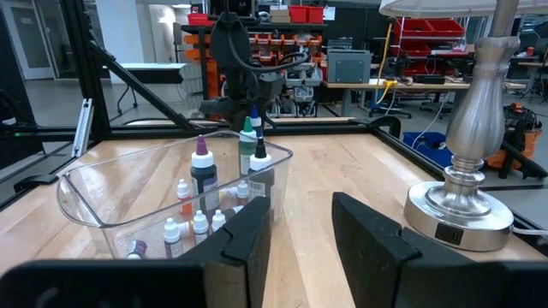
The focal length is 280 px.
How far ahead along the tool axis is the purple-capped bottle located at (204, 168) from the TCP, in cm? about 20.3 centimeters
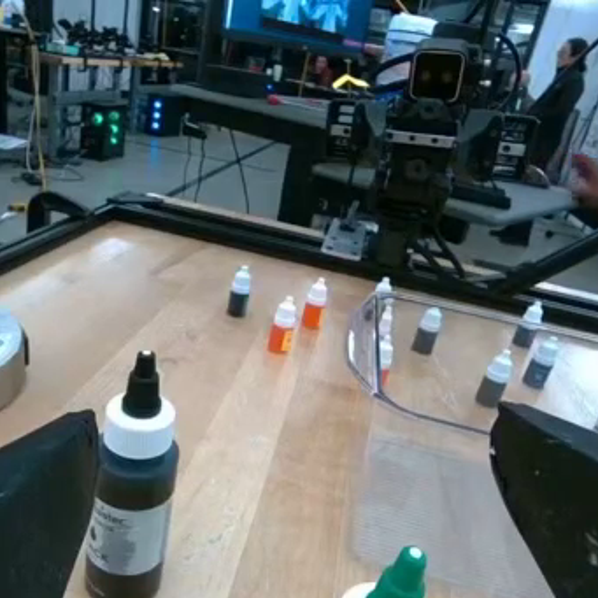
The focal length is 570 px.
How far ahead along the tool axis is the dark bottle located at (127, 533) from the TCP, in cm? about 9.1 centimeters
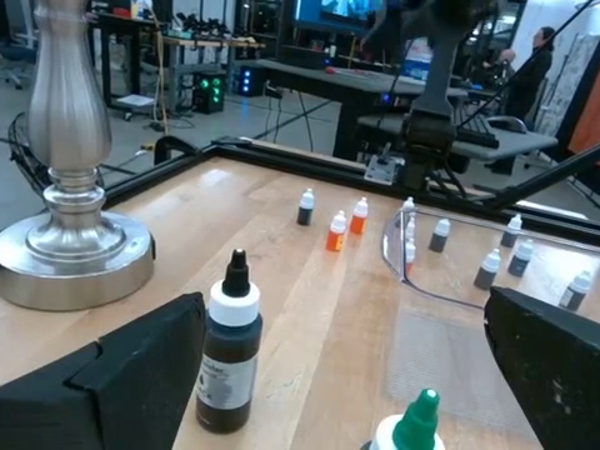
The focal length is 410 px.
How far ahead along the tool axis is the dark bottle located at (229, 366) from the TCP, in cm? about 9.1 centimeters
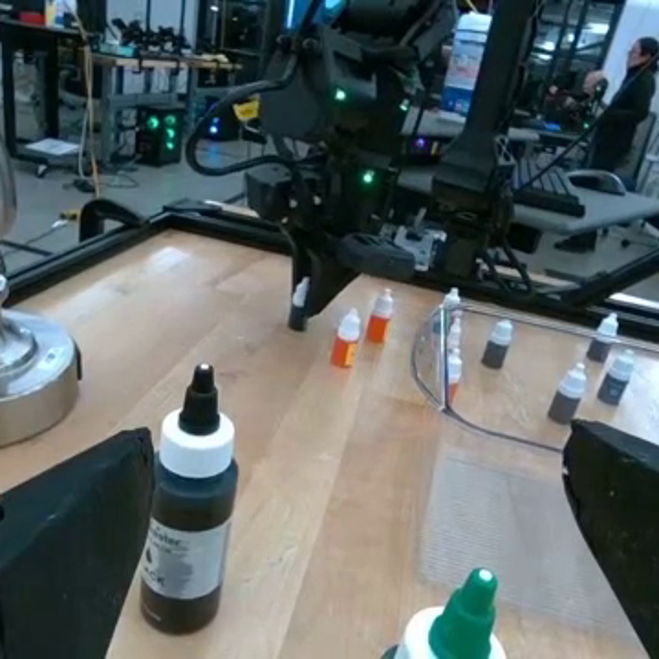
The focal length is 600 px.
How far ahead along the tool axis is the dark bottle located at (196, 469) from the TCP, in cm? about 9.2 centimeters
